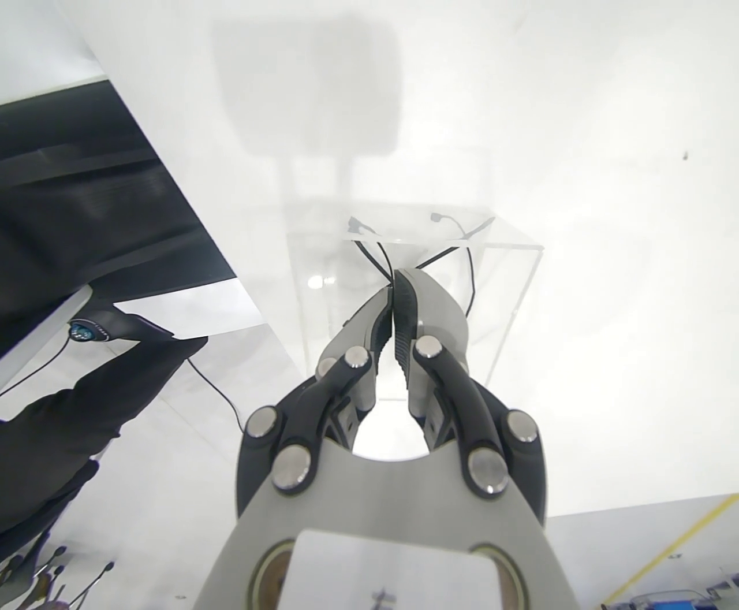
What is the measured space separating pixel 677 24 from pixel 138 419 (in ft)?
6.225

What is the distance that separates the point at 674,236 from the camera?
14.0 centimetres

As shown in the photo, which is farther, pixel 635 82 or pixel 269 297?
pixel 269 297

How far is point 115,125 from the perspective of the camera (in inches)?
15.83

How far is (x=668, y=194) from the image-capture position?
12.8cm

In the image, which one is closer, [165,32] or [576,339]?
[165,32]

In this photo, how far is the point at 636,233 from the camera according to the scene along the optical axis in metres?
0.138

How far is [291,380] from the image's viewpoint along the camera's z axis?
3.837 feet

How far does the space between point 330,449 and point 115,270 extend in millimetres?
592

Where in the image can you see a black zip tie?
(368, 255)

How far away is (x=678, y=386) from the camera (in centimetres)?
20.7

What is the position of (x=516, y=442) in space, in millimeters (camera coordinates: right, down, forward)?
(32, 40, 65)

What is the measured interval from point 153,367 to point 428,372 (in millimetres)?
857

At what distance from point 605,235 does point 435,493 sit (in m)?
0.153

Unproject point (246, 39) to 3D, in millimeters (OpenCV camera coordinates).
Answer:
(-53, -90, 94)

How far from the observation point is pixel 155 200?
1.454 feet

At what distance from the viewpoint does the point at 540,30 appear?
0.096 meters
